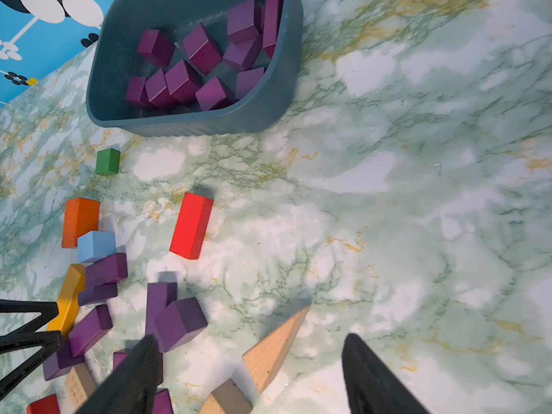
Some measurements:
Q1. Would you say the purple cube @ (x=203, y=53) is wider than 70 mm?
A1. no

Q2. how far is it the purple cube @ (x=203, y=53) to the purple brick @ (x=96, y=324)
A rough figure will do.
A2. 31 cm

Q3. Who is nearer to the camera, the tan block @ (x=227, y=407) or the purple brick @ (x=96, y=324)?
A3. the tan block

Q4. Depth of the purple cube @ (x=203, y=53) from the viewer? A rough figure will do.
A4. 29 cm

